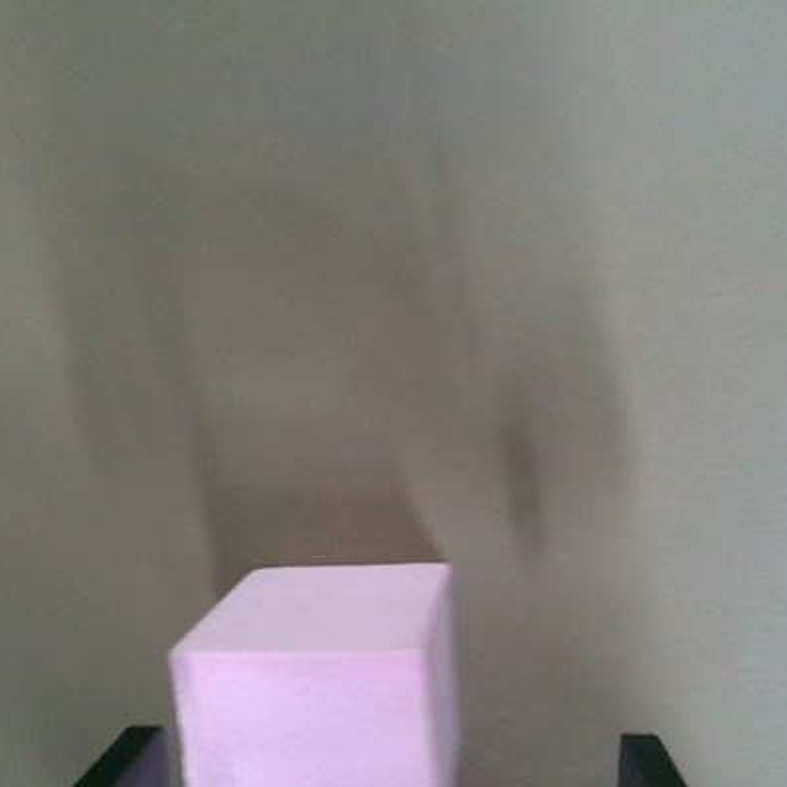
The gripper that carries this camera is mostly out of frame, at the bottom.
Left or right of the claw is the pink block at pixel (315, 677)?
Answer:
left
